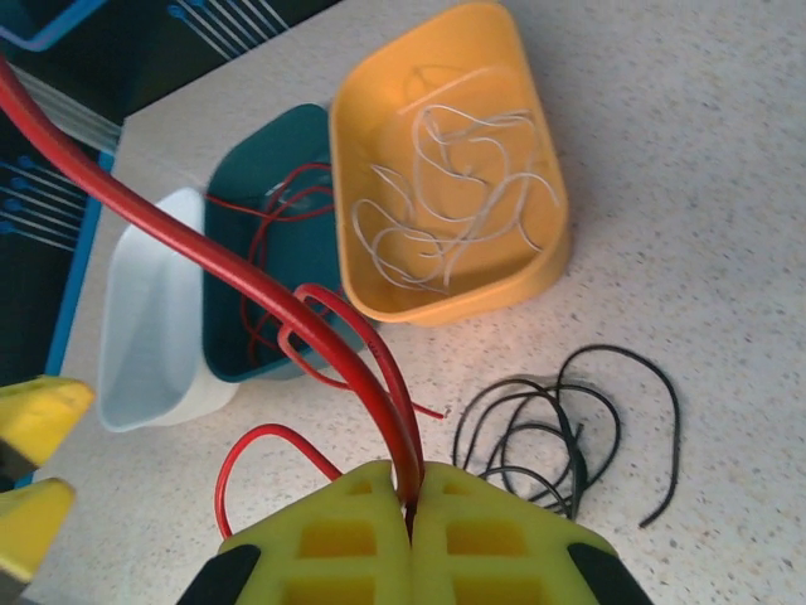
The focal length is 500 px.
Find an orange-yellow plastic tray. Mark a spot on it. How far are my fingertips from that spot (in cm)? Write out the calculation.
Where the fingertips would meet: at (412, 490), depth ~ 9.3 cm
Orange-yellow plastic tray: at (462, 62), depth ~ 42.1 cm
Forward = object depth - fingertip depth = 42.1 - 9.3 = 32.8 cm
Right of the fingertips ~ 4.8 cm
Down from the fingertips ~ -24.5 cm
Distance = sqrt(forward**2 + right**2 + down**2) = sqrt(32.8**2 + 4.8**2 + (-24.5)**2) = 41.2 cm
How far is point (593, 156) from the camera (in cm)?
35.7
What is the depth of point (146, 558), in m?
0.491
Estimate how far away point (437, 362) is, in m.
0.379
